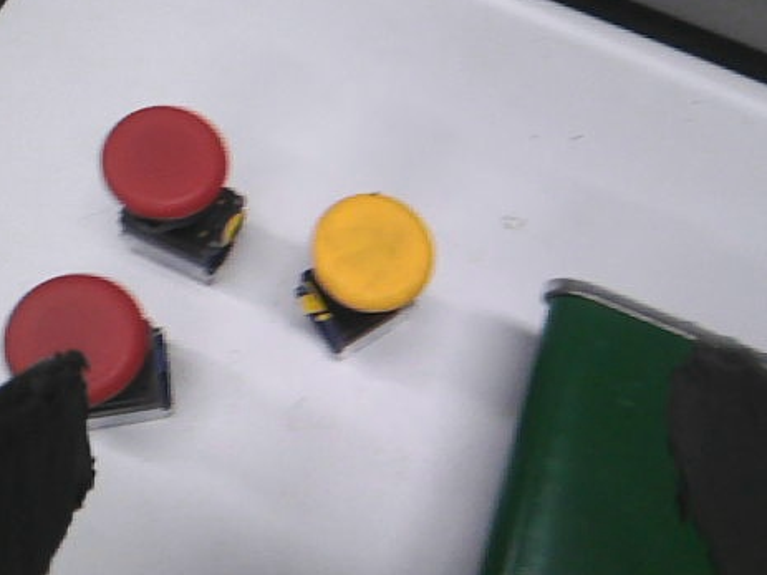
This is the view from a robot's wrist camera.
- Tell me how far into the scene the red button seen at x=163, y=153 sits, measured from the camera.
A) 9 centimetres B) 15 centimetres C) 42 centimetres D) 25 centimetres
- D
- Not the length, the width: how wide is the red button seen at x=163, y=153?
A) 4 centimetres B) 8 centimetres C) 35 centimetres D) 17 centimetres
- A
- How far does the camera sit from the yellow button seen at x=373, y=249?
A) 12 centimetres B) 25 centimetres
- B
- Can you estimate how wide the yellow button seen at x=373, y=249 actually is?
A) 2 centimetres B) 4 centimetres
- B
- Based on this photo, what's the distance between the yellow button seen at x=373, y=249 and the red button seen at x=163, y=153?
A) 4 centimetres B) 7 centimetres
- B
